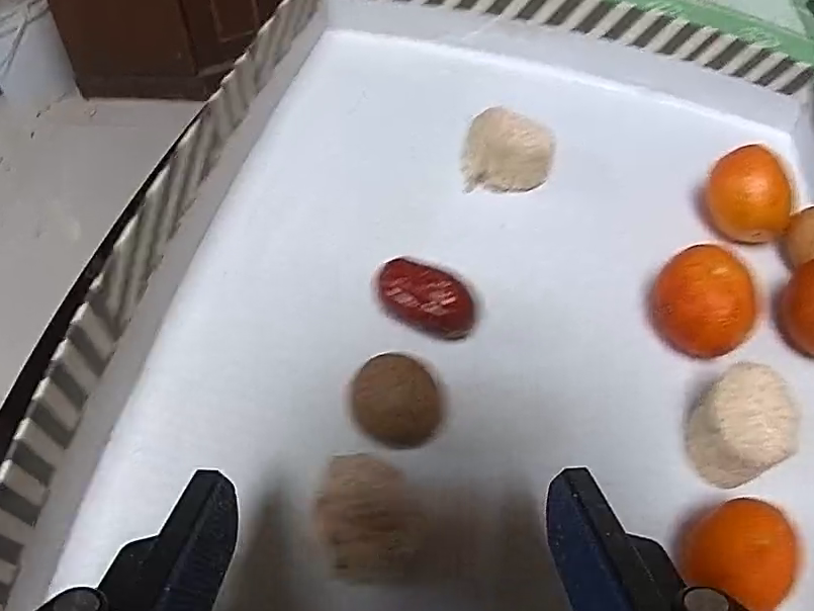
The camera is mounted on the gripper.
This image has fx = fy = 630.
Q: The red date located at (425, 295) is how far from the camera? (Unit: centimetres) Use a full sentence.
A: The red date located at (425, 295) lies at roughly 16.1 centimetres from the camera.
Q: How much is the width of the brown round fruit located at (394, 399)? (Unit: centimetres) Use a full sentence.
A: From the image, the width of the brown round fruit located at (394, 399) is estimated at 2.3 centimetres.
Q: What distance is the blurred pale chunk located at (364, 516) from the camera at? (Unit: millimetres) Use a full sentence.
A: The blurred pale chunk located at (364, 516) appears at a camera distance of 125 millimetres.
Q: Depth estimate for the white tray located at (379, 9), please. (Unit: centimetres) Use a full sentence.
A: The camera is separated from the white tray located at (379, 9) by 24.2 centimetres.
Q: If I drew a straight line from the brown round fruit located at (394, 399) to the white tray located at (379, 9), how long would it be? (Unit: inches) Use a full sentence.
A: The real-world distance between the brown round fruit located at (394, 399) and the white tray located at (379, 9) is approximately 7.1 inches.
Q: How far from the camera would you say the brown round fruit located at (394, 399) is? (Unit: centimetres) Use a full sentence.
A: The camera is separated from the brown round fruit located at (394, 399) by 14.3 centimetres.
